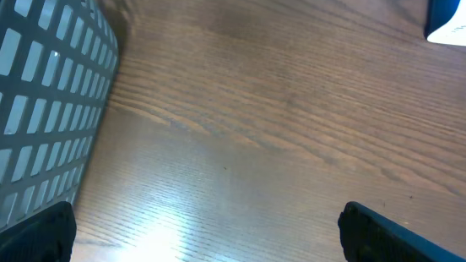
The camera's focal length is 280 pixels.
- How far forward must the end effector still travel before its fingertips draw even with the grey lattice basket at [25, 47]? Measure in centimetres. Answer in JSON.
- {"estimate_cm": 10.3}
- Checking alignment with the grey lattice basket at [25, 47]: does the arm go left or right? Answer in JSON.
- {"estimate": "left"}
